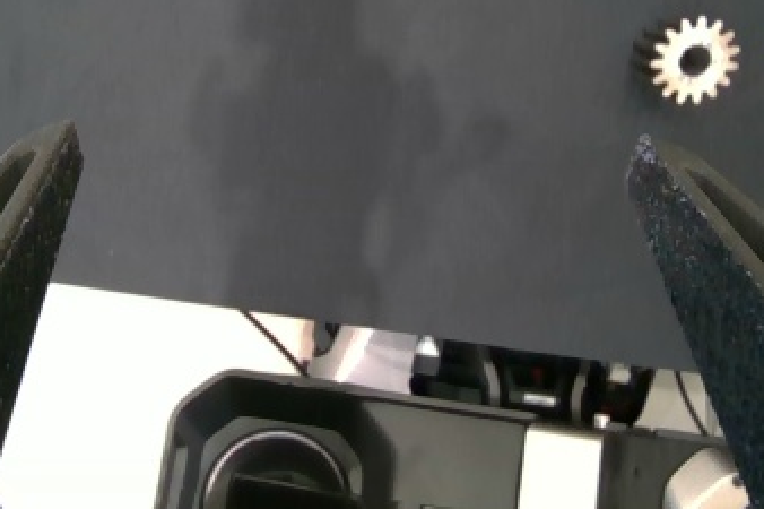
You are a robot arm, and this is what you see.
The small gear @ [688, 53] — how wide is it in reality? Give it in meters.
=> About 0.040 meters
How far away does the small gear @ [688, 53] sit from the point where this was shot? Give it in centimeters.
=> About 35.8 centimeters
